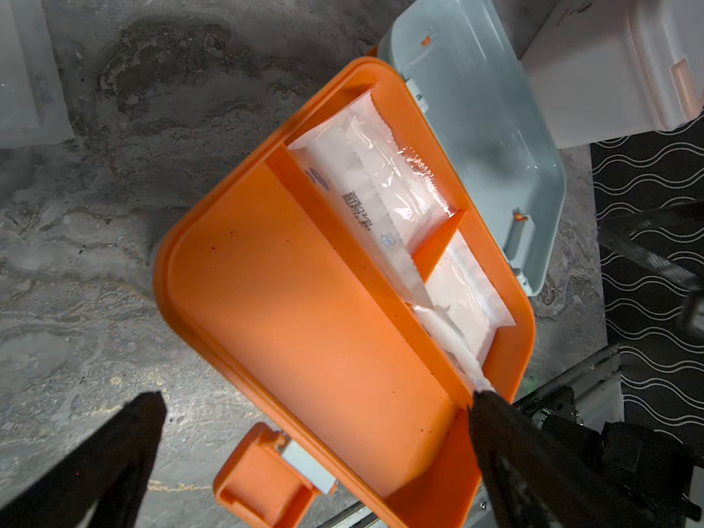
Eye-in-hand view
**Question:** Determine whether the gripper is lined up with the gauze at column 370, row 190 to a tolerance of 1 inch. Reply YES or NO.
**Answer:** NO

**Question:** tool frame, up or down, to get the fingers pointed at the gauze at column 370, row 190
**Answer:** up

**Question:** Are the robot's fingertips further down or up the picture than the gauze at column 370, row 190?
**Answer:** down

